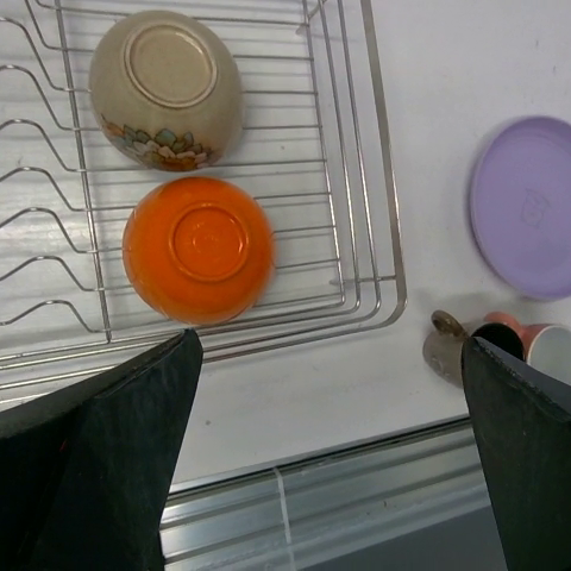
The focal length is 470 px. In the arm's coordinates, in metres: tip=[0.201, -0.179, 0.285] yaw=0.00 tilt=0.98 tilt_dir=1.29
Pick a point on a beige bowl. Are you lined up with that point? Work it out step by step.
Beige bowl: pixel (165, 82)
Going straight down, the gripper lands at: (228, 321)
Error right in the image ≈ -0.050 m
Error up in the image ≈ 0.158 m
Image right, in the arm's axes = (cos(yaw), sin(yaw)) = (cos(0.00), sin(0.00)) = (1.000, 0.000)
Image up, in the arm's axes = (-sin(yaw), cos(yaw)) = (0.000, 1.000)
Move = error right × image right + error up × image up = -0.050 × (1.000, 0.000) + 0.158 × (0.000, 1.000) = (-0.050, 0.158) m
New position = tip + move = (0.201, -0.179) + (-0.050, 0.158) = (0.151, -0.021) m
Length of the move = √((-0.050)² + 0.158²) = 0.166 m
Lined up (within 0.02 m)? 0.166 ≥ 0.02, so no
